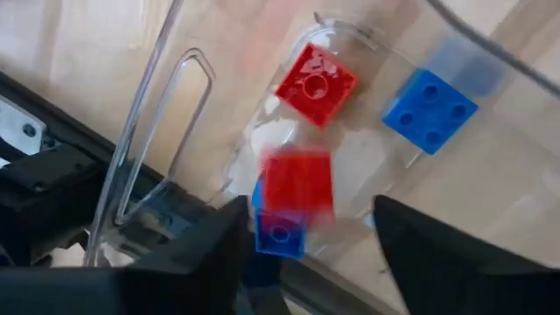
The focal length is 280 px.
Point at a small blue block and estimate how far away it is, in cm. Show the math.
Position in the image: (430, 109)
Edges: (409, 139), (449, 85)
Span in the image = sqrt((449 - 409)^2 + (139 - 85)^2) = 67 px
True span: about 3.0 cm
Depth = focal length * true span / span in the image = 280 * 3.0 / 67 = 12.5 cm
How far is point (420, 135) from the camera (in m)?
0.14
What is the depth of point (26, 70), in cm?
21.5
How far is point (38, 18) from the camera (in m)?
0.20
